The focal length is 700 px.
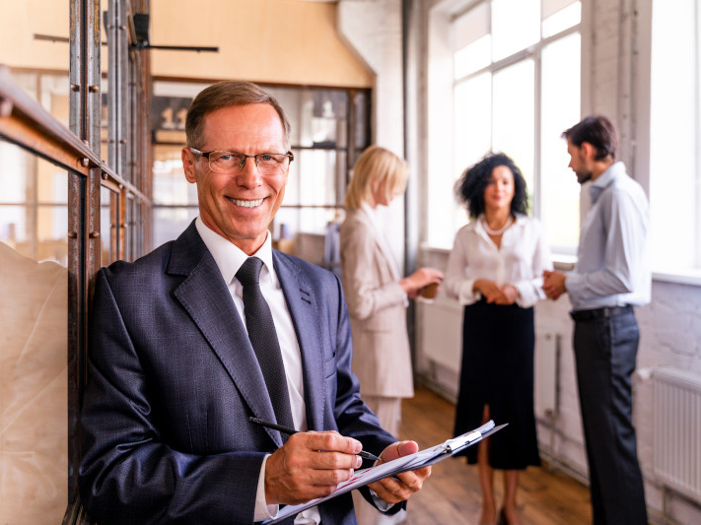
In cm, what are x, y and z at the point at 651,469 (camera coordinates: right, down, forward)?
(143, 99, 330)

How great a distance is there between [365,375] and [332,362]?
1.83 meters

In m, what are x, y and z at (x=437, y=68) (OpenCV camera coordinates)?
(0.79, -1.76, 6.33)

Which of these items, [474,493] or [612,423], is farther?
[474,493]

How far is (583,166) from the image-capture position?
2.95 m

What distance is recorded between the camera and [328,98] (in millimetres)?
6423

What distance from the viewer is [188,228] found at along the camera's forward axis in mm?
1340

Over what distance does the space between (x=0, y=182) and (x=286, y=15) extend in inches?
238

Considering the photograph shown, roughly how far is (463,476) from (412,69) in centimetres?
384

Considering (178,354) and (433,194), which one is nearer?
(178,354)

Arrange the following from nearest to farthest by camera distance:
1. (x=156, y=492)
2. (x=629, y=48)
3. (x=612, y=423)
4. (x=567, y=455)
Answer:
(x=156, y=492) < (x=612, y=423) < (x=629, y=48) < (x=567, y=455)

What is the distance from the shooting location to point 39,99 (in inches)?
28.4

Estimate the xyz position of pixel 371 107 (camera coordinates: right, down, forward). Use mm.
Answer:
(194, -1447, 6540)

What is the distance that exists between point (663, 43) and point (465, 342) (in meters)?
1.71

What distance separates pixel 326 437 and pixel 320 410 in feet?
0.90

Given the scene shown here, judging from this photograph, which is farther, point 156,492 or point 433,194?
point 433,194

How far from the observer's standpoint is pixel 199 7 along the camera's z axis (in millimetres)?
5977

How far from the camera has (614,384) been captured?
2.82 meters

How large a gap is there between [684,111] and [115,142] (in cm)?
271

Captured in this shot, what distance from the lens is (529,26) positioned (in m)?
4.92

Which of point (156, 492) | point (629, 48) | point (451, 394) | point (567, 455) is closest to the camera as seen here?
point (156, 492)

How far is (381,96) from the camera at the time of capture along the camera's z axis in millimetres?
6398

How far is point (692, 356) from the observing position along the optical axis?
3032 millimetres
